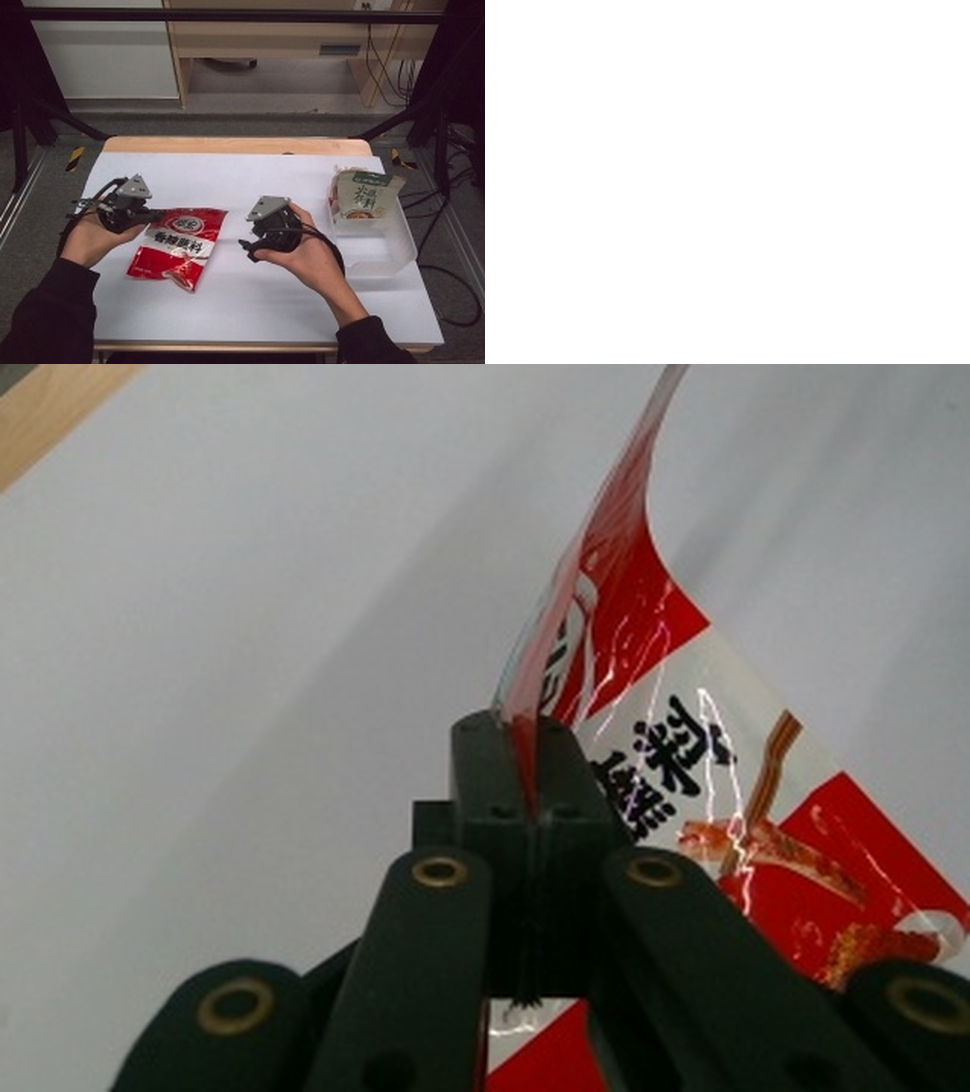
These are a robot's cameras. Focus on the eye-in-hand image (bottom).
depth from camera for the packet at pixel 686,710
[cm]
roughly 20.7 centimetres
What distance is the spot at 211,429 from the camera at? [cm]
roughly 29.8 centimetres
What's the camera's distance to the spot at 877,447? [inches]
roughly 10.8 inches
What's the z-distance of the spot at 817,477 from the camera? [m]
roughly 0.270 metres
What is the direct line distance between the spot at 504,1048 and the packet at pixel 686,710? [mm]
roughly 112 millimetres
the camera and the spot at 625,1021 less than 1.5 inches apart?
no
